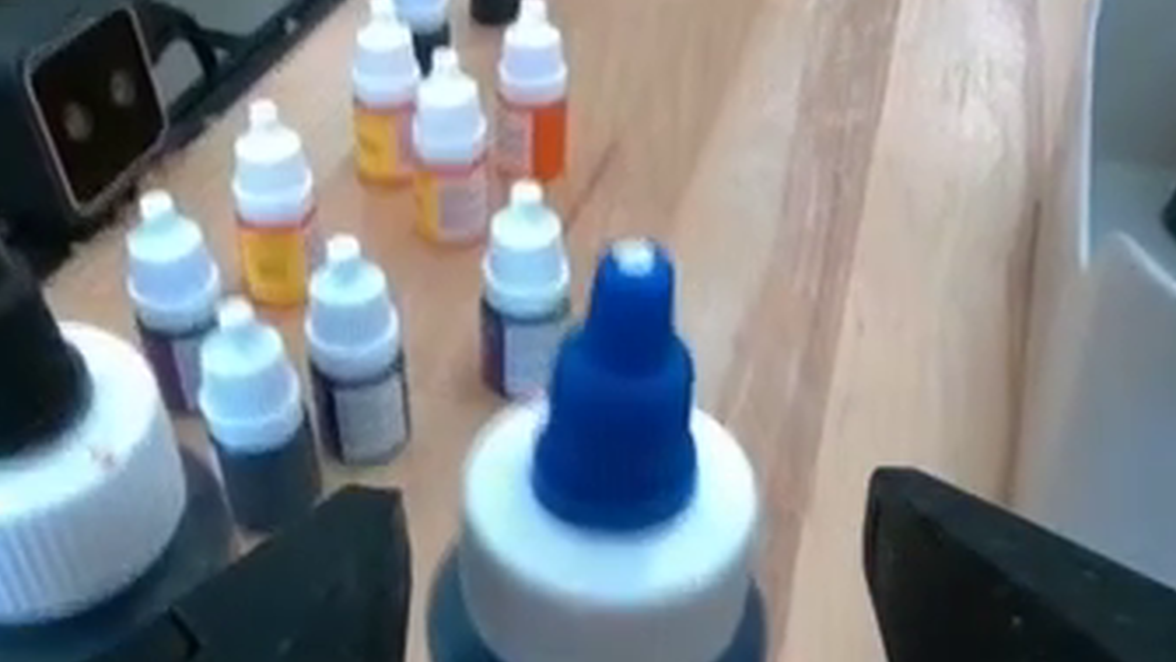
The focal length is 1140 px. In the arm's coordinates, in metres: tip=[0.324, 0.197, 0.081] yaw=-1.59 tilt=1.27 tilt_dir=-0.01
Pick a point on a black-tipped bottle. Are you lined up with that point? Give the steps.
Black-tipped bottle: at (8, 439)
Where the gripper would land if it went straight down: (643, 509)
Gap right in the picture ≈ -0.058 m
Gap up in the picture ≈ -0.001 m
Picture right, in the arm's axes = (cos(yaw), sin(yaw)) = (cos(-1.59), sin(-1.59)) = (-0.019, -1.000)
Picture up, in the arm's axes = (-sin(yaw), cos(yaw)) = (1.000, -0.019)
Move = gap right × picture right + gap up × picture up = -0.058 × (-0.019, -1.000) + (-0.001) × (1.000, -0.019) = (0.000, 0.058) m
New position = tip + move = (0.324, 0.197) + (0.000, 0.058) = (0.324, 0.255) m
Length of the move = √(0.000² + 0.058²) = 0.058 m
Lined up (within 0.02 m)? 0.058 ≥ 0.02, so no
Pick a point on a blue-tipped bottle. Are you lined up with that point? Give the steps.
Blue-tipped bottle: at (600, 555)
Where the gripper would land if it went straight down: (643, 509)
Gap right in the picture ≈ -0.005 m
Gap up in the picture ≈ -0.012 m
Picture right, in the arm's axes = (cos(yaw), sin(yaw)) = (cos(-1.59), sin(-1.59)) = (-0.019, -1.000)
Picture up, in the arm's axes = (-sin(yaw), cos(yaw)) = (1.000, -0.019)
Move = gap right × picture right + gap up × picture up = -0.005 × (-0.019, -1.000) + (-0.012) × (1.000, -0.019) = (-0.012, 0.005) m
New position = tip + move = (0.324, 0.197) + (-0.012, 0.005) = (0.312, 0.202) m
Length of the move = √((-0.012)² + 0.005²) = 0.013 m
Lined up (within 0.02 m)? 0.013 < 0.02, so yes
